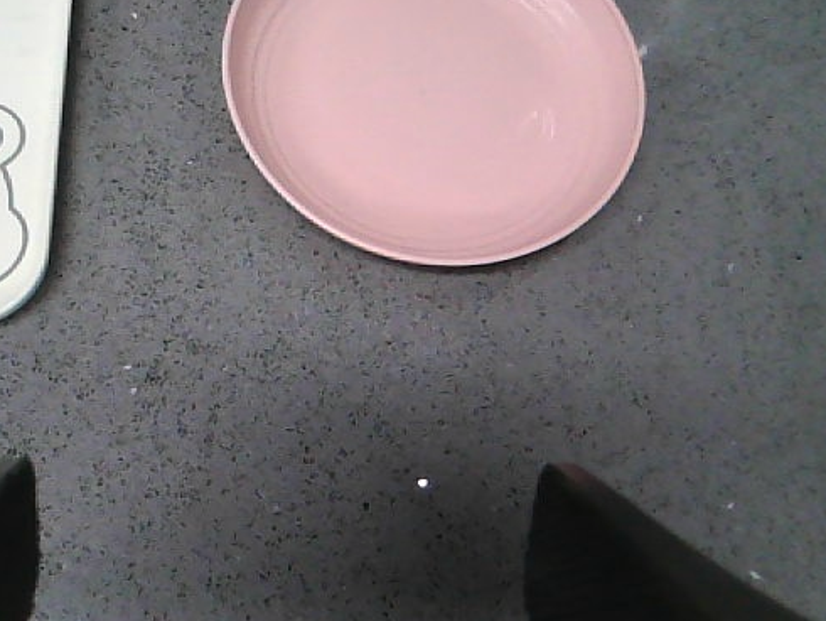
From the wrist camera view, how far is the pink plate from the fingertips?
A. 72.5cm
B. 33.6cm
B
